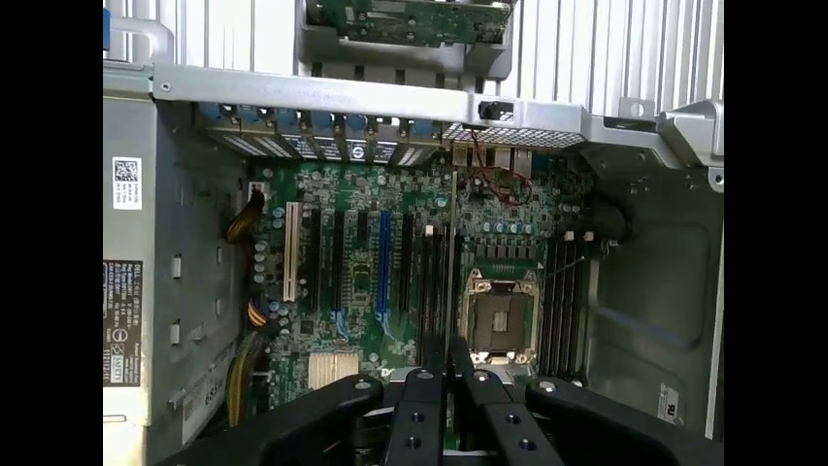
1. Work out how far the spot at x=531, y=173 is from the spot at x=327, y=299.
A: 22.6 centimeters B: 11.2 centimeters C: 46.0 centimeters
A
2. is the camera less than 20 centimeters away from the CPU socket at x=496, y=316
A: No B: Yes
A
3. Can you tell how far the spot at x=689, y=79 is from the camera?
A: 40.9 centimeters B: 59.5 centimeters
A
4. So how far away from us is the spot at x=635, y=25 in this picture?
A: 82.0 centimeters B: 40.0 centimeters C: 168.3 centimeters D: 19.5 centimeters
B
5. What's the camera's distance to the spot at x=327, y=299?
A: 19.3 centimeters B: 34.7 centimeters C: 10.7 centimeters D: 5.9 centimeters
B
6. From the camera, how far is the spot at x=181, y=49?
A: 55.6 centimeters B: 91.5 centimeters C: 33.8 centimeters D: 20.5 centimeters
C
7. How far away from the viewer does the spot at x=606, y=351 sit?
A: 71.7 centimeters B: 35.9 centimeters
B
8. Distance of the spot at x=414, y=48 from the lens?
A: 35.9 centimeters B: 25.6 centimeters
A
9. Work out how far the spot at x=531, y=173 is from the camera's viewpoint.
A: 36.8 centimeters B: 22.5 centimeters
A
